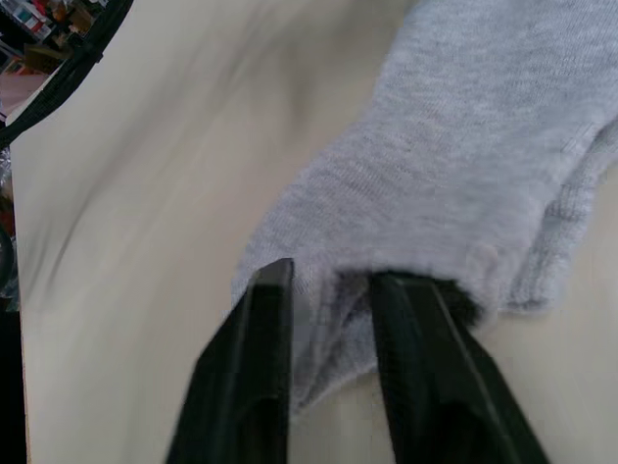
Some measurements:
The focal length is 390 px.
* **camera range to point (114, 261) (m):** 0.209
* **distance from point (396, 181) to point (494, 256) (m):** 0.040
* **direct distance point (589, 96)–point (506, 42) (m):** 0.034
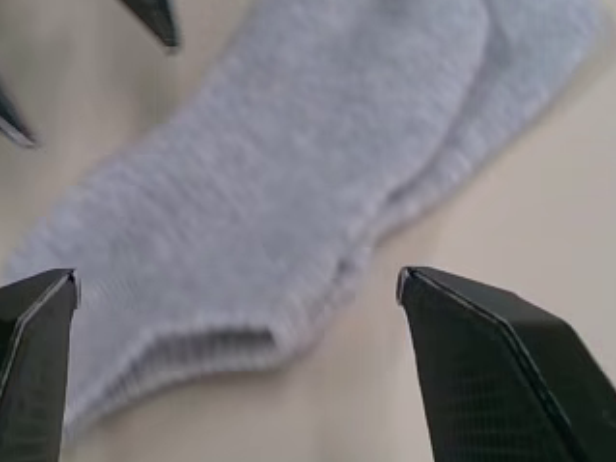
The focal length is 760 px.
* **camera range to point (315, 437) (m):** 0.166
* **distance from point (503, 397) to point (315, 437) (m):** 0.095
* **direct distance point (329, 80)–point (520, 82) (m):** 0.052
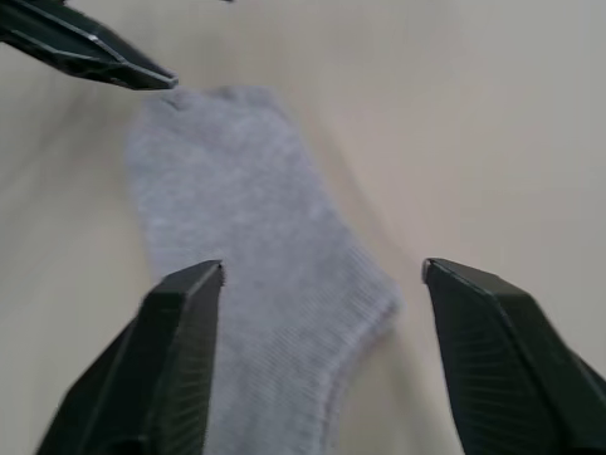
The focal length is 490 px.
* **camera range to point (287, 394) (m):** 0.137
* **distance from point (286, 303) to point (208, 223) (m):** 0.056
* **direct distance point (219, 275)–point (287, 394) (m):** 0.046
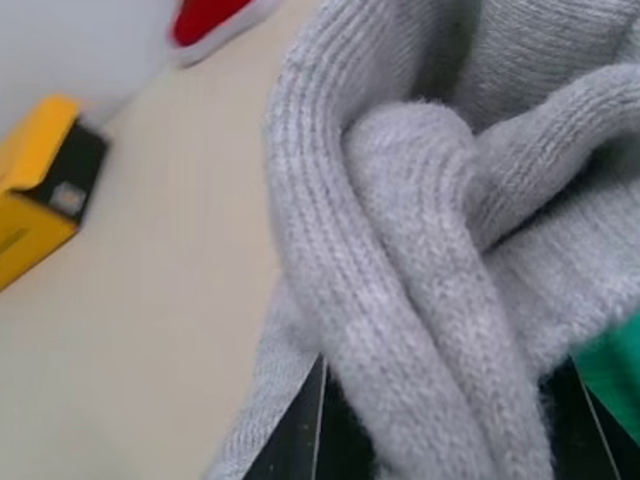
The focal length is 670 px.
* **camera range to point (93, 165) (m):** 0.696
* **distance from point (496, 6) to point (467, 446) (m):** 0.051
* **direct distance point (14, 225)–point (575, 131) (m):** 0.649
